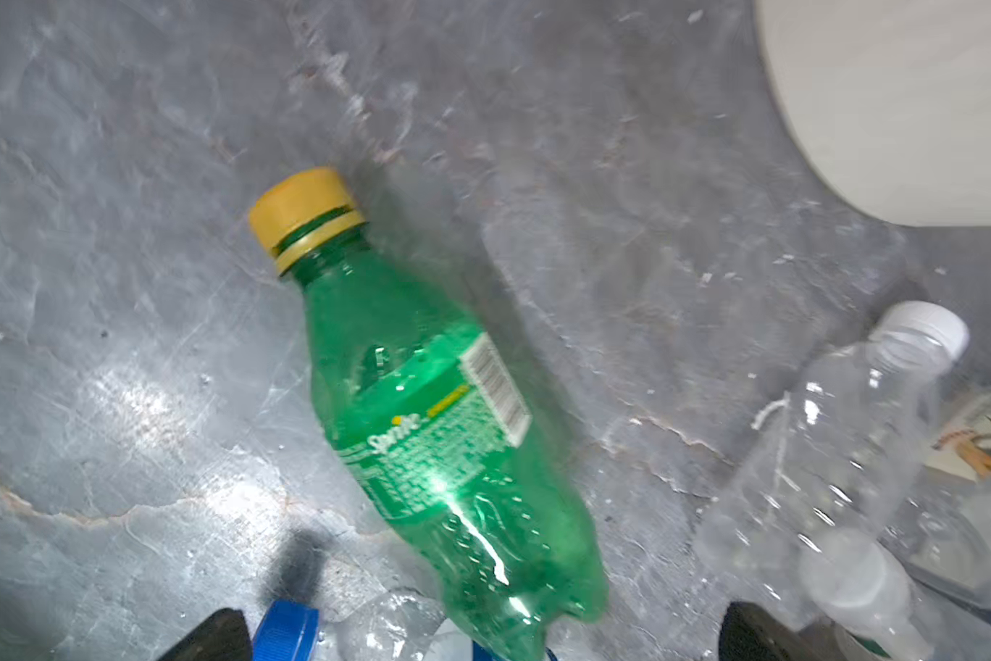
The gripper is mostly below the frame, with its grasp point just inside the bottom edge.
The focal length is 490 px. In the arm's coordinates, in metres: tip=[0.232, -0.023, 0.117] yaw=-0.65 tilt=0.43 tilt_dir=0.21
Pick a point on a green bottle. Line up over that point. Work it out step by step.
Green bottle: at (422, 412)
Going straight down, the gripper lands at: (430, 517)
Gap right in the image ≈ -0.001 m
Gap up in the image ≈ 0.032 m
Image right, in the arm's axes = (cos(yaw), sin(yaw)) = (cos(-0.65), sin(-0.65)) = (0.796, -0.605)
Image up, in the arm's axes = (-sin(yaw), cos(yaw)) = (0.605, 0.796)
Move = gap right × image right + gap up × image up = -0.001 × (0.796, -0.605) + 0.032 × (0.605, 0.796) = (0.019, 0.026) m
Goal = tip + move = (0.232, -0.023) + (0.019, 0.026) = (0.251, 0.003) m
Length of the move = √(0.019² + 0.026²) = 0.032 m
Already lined up (within 0.02 m)? 0.032 ≥ 0.02, so no
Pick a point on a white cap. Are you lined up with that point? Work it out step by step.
White cap: at (924, 318)
Going straight down, the gripper lands at: (430, 517)
Gap right in the image ≈ 0.243 m
Gap up in the image ≈ 0.050 m
Image right, in the arm's axes = (cos(yaw), sin(yaw)) = (cos(-0.65), sin(-0.65)) = (0.796, -0.605)
Image up, in the arm's axes = (-sin(yaw), cos(yaw)) = (0.605, 0.796)
Move = gap right × image right + gap up × image up = 0.243 × (0.796, -0.605) + 0.050 × (0.605, 0.796) = (0.224, -0.107) m
Goal = tip + move = (0.232, -0.023) + (0.224, -0.107) = (0.456, -0.130) m
Length of the move = √(0.224² + (-0.107)²) = 0.248 m
Lined up (within 0.02 m)? 0.248 ≥ 0.02, so no
